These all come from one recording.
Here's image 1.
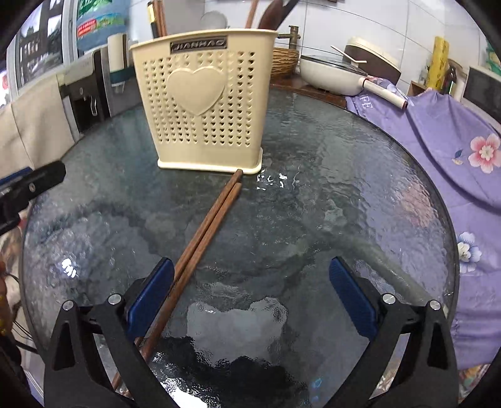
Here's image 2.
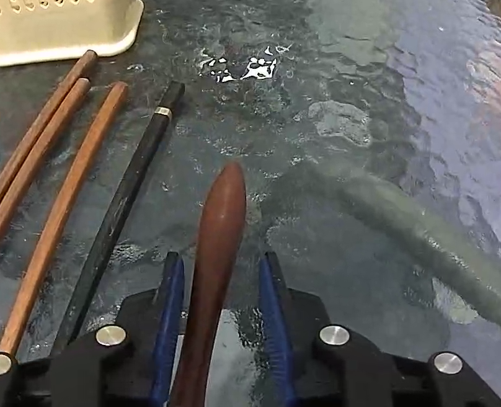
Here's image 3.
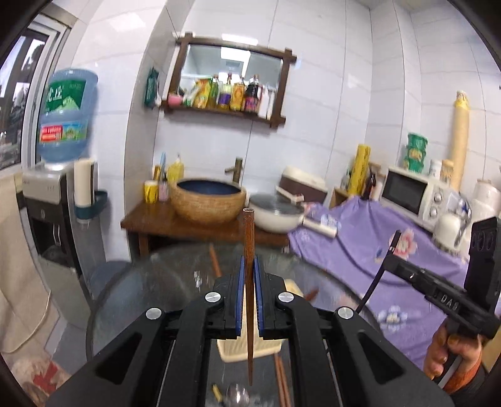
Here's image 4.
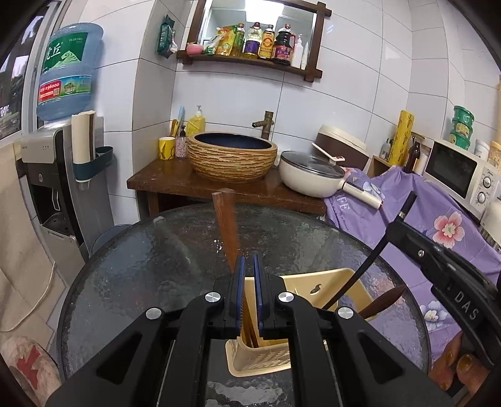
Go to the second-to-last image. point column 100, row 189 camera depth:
0.706 m
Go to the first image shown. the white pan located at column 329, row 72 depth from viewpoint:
0.518 m
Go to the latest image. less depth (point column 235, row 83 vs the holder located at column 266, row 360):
the holder located at column 266, row 360
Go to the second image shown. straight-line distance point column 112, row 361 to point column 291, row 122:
0.136 m
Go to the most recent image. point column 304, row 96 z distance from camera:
0.889 m
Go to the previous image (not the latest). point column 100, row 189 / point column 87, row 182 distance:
0.227 m
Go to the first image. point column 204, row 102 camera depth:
0.162 m
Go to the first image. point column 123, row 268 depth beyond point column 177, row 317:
0.021 m
